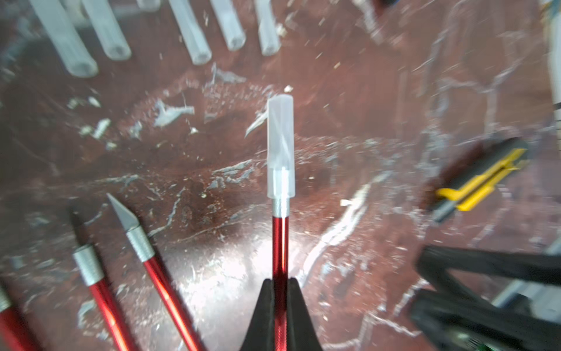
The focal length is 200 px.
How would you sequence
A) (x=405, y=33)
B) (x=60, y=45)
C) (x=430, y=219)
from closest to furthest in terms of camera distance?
(x=60, y=45) → (x=405, y=33) → (x=430, y=219)

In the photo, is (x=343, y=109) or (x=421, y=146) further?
(x=421, y=146)

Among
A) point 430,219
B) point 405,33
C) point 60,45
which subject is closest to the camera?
point 60,45

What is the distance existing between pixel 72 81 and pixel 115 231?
0.281ft

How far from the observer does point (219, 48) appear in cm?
13.6

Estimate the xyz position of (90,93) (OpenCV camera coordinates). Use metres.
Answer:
(-0.111, -0.045, 0.115)

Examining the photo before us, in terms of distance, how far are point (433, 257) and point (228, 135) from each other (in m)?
0.14

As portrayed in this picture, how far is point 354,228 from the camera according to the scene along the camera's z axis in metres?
0.18

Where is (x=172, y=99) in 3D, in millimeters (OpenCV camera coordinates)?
(-70, -46, 128)

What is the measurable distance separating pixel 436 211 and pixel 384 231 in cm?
5.6

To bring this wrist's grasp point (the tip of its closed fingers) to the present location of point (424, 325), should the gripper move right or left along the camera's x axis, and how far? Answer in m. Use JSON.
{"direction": "right", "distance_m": 0.059}

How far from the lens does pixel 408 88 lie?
188mm

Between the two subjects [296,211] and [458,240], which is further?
[458,240]

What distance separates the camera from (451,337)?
0.07m

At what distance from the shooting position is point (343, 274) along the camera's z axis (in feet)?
0.57

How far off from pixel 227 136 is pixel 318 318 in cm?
16.1

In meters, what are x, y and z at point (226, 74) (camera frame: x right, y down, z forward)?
(-0.037, -0.066, 0.138)

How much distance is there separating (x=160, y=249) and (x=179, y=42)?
0.13 metres

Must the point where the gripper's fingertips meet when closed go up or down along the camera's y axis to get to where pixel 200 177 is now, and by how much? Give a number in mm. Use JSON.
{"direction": "up", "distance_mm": 49}

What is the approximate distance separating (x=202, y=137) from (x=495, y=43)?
1.094 feet

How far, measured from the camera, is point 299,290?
0.08 m

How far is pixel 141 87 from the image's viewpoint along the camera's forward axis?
0.403ft

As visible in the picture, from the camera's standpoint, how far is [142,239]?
0.12 m

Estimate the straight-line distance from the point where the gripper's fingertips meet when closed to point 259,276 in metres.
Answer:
0.06

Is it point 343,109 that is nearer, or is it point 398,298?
point 343,109

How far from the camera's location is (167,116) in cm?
12.8

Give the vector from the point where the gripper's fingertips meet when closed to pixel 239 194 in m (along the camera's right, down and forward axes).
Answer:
(-0.029, -0.037, 0.049)
